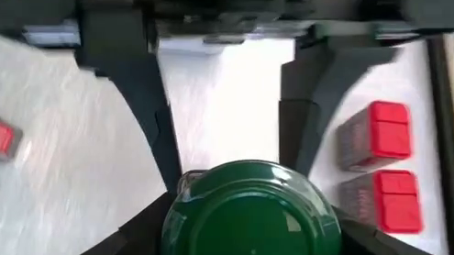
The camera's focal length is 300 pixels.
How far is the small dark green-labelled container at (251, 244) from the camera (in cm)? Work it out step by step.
Actual span ~ 4.5 cm
Edges: (161, 239), (339, 239)
Span in the image = 339 - 161 = 178 px
Distance from the camera = focal length * actual span / span in the image = 300 * 4.5 / 178 = 7.6 cm
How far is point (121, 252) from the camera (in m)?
0.063
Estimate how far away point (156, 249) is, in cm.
7.7
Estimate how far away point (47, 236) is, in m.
0.356
